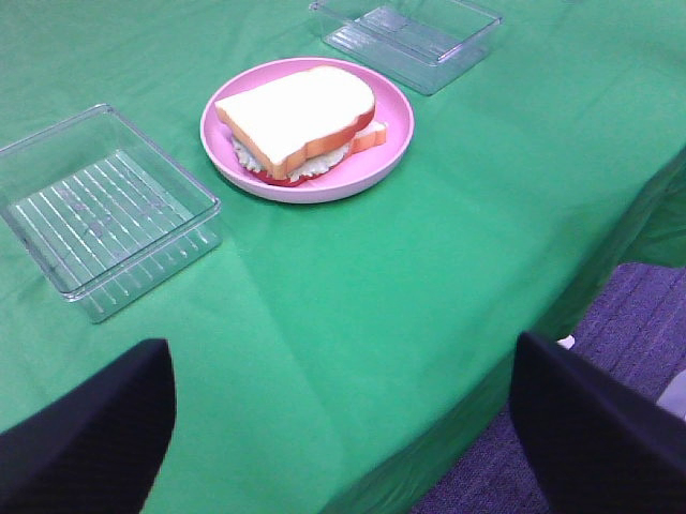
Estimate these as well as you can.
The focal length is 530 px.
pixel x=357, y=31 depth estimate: 0.620 metres
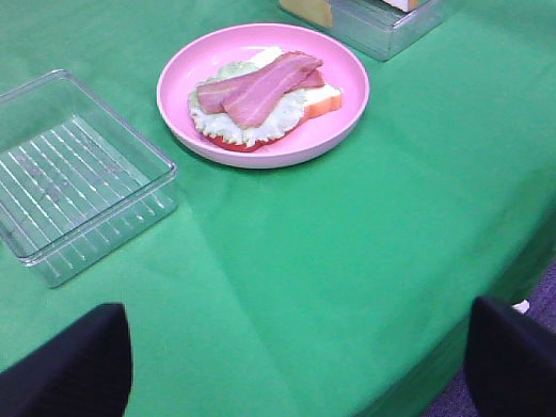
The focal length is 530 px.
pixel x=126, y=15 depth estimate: 0.672 metres
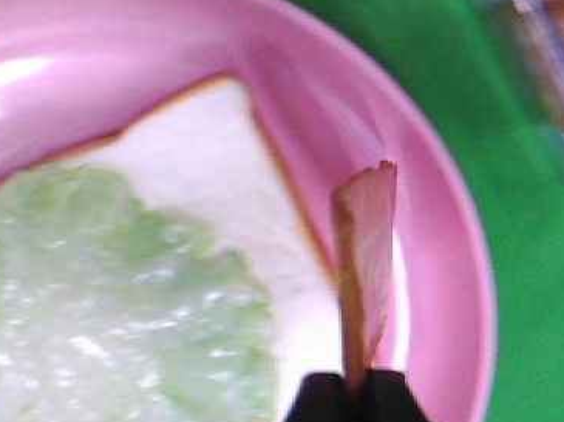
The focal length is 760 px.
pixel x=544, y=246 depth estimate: 0.261 metres
